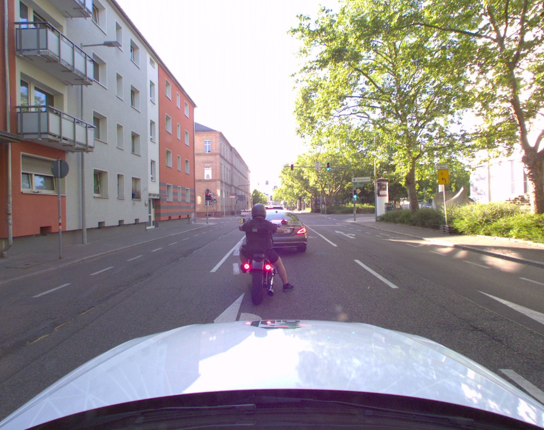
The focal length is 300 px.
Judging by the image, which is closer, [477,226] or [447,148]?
[477,226]

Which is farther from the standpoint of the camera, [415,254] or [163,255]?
[163,255]

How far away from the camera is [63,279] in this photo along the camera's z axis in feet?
23.4

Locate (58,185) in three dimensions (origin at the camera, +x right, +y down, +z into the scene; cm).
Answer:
(-868, -121, 1223)

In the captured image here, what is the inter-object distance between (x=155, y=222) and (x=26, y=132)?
12886 mm

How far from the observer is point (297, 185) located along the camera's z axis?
249ft

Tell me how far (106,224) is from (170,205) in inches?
368

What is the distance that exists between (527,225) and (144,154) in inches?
786

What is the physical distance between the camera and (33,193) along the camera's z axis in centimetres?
1053

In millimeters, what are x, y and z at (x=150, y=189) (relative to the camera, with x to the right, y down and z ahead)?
(-8306, -1720, 20533)

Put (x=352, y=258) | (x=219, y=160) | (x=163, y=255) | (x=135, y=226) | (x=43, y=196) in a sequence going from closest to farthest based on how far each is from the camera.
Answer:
(x=352, y=258), (x=163, y=255), (x=43, y=196), (x=135, y=226), (x=219, y=160)

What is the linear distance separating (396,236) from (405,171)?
10008 millimetres

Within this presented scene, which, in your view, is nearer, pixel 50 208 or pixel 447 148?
pixel 50 208

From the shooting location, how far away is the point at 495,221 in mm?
12797

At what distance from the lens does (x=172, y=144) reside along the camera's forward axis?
82.2 ft

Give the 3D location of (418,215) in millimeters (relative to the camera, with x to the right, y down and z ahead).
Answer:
(9031, 13, 18679)

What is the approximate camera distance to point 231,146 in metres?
59.0

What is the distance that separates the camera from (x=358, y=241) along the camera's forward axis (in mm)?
12886

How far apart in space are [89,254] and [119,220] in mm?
6301

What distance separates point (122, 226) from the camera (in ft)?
56.3

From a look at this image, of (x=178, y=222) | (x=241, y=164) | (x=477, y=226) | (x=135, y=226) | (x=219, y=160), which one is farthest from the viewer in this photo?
(x=241, y=164)

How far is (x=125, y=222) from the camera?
17.0 metres

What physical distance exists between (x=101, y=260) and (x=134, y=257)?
952 mm
